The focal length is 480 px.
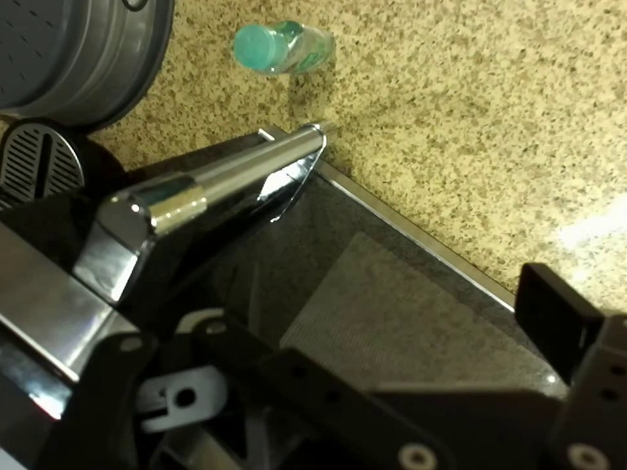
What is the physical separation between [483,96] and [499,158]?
0.05 m

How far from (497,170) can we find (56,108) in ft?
1.15

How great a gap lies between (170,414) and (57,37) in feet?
1.04

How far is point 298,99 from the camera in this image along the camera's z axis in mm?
377

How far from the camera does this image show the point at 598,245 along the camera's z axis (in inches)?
13.59

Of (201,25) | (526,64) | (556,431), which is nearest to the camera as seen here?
(556,431)

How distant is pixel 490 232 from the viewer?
364mm

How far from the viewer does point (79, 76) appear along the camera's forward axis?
1.191ft

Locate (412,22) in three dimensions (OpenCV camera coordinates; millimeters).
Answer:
(69, -148, 336)

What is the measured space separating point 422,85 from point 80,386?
31.4 cm

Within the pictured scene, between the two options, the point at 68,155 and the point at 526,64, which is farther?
the point at 68,155

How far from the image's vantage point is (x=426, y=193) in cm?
36.9

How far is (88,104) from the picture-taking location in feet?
1.30

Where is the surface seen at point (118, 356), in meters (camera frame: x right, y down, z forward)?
(-0.042, 0.026, 0.101)

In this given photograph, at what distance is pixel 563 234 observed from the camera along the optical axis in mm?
350

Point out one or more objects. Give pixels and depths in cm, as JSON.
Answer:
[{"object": "green-capped bottle", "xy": [286, 48], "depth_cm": 26.9}]

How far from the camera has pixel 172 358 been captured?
111mm

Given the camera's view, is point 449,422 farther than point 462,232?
No
